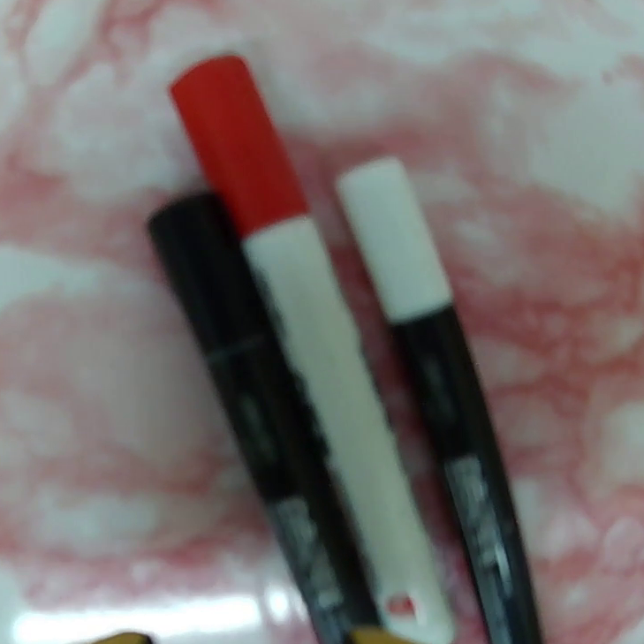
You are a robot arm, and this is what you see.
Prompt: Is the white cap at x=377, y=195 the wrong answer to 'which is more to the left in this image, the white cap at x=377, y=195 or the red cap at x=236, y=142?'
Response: yes

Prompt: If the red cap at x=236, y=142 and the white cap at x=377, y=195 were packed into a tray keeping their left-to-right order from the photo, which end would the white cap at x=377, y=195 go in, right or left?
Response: right

